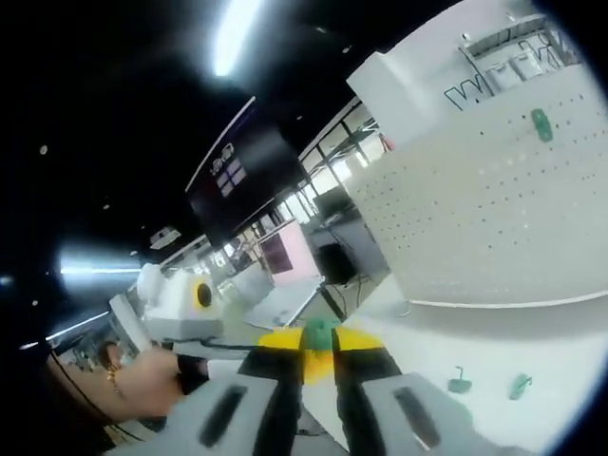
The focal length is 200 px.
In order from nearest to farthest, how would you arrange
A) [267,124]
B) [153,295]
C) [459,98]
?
[153,295] → [267,124] → [459,98]

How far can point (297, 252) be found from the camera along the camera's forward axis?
75.3 centimetres

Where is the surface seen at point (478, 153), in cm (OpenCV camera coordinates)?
(23.1, -11.4, 20.2)

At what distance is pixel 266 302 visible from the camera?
82.1 cm

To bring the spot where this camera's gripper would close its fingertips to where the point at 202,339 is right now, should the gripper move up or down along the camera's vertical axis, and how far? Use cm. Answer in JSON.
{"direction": "down", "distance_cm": 4.2}

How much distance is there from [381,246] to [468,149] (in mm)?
310

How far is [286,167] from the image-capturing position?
0.563 m

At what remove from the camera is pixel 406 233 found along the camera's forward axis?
0.392m

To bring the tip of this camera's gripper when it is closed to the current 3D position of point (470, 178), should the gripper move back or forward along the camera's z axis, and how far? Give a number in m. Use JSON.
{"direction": "forward", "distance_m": 0.103}

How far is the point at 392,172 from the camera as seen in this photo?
13.57 inches

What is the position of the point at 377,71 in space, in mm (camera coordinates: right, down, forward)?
(830, -2220, 2014)

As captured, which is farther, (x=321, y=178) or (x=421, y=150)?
(x=321, y=178)

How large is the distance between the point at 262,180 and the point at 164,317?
0.555 meters

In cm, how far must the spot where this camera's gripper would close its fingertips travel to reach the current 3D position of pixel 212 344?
11.3

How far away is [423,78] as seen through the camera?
5.836ft

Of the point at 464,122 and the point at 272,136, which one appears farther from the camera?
the point at 272,136

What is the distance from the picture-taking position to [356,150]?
156.30 inches

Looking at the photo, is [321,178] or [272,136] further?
[321,178]

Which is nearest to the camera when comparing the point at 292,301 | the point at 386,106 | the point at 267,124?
the point at 267,124

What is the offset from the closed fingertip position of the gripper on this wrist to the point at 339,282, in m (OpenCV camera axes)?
(0.306, 0.647, 2.648)

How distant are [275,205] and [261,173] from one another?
116 mm

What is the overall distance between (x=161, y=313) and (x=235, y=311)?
4496 mm

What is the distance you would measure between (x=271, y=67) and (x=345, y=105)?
6.674 feet

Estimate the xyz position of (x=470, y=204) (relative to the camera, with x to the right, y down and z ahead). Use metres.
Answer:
(0.245, -0.045, 0.251)

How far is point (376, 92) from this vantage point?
2236 millimetres

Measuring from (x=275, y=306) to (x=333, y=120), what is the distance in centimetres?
415.0

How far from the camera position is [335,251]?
8.828 ft
